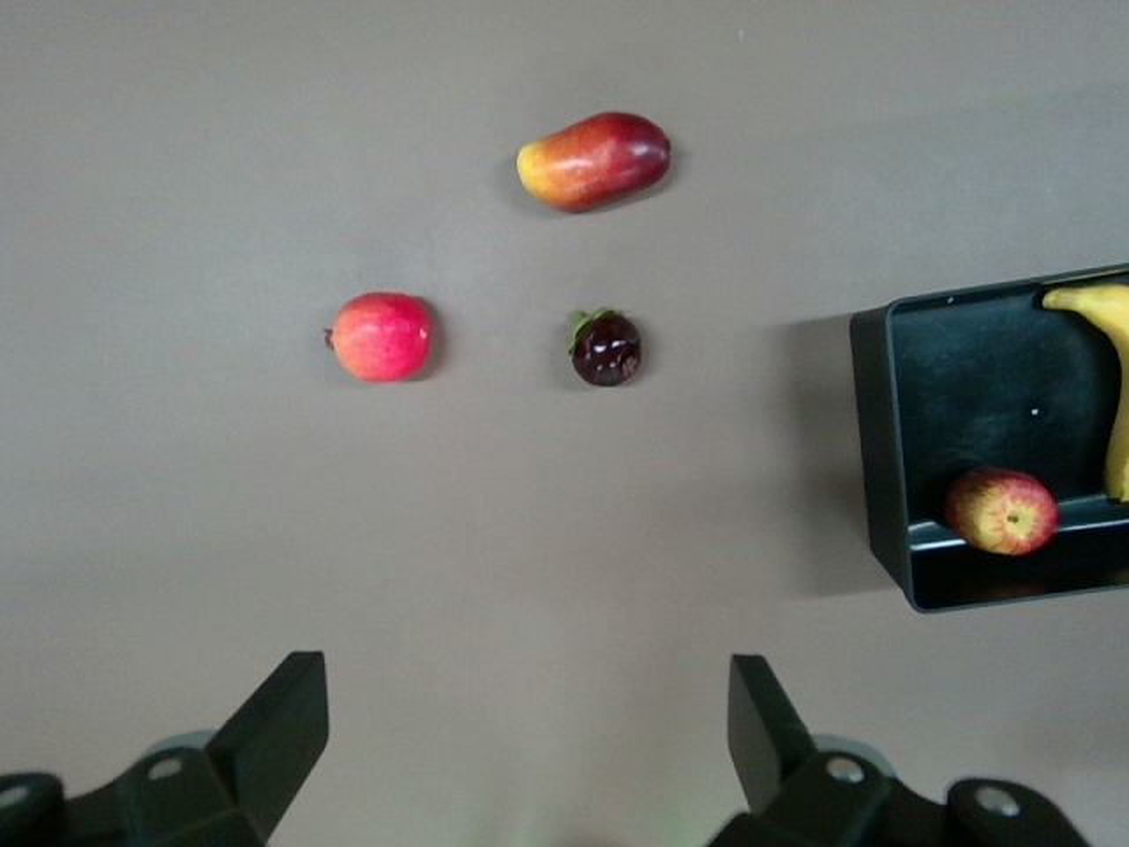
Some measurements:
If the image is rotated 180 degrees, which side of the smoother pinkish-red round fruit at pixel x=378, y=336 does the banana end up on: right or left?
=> left
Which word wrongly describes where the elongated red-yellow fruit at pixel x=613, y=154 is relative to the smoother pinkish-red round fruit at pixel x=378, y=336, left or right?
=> left
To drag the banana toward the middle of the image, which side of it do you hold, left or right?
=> left
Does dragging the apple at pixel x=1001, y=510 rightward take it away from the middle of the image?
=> yes
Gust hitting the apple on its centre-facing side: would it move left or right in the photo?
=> right
